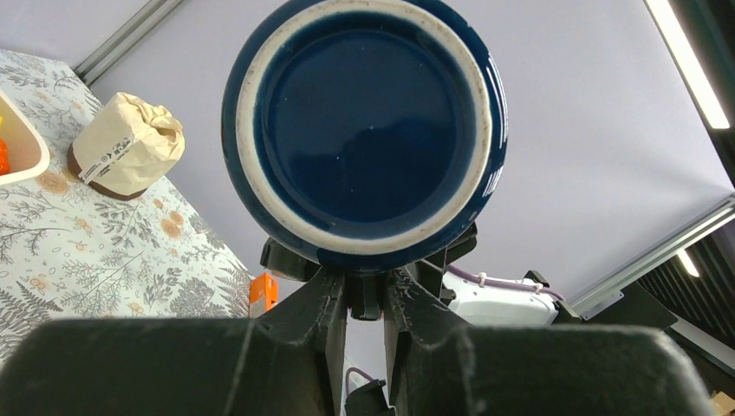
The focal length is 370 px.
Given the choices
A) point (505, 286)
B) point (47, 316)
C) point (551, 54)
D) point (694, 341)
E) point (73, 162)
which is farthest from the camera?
point (694, 341)

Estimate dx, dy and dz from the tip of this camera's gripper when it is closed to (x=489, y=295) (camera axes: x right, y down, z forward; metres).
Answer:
(0.149, 0.083, 0.304)

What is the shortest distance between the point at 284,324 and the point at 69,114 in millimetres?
719

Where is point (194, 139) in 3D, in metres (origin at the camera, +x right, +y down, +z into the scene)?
(-0.364, -0.150, 0.772)

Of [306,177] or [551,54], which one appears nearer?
[306,177]

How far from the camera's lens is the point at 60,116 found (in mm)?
573

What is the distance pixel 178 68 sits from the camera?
29.30 inches

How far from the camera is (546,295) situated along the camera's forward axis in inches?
20.16

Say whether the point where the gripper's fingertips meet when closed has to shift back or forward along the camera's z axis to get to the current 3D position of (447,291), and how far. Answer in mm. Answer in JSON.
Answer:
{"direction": "forward", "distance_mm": 262}

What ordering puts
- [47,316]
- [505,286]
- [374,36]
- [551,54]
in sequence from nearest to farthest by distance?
1. [374,36]
2. [47,316]
3. [505,286]
4. [551,54]

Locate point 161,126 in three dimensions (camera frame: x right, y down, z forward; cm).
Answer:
(-31.4, -13.0, 56.0)

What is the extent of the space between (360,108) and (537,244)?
32.75 inches

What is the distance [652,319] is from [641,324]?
0.085 feet

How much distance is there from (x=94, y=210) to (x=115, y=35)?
408mm

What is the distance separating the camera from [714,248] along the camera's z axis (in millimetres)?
3135

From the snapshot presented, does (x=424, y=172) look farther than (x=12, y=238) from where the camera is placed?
No

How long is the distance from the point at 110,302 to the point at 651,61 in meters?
1.001

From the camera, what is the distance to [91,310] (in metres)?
0.413

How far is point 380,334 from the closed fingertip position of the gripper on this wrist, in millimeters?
784

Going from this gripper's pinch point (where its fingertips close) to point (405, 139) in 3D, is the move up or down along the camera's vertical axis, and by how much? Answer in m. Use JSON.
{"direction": "up", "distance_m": 0.039}

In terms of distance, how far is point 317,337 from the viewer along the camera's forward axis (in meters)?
0.066

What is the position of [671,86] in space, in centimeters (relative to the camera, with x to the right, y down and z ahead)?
(61.0, -25.4, 74.4)

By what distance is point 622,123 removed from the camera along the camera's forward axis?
30.09 inches

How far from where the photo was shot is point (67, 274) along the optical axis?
1.364 ft

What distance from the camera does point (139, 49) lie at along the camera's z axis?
734 mm

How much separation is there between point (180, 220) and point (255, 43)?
65.9 cm

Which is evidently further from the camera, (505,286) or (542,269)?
(542,269)
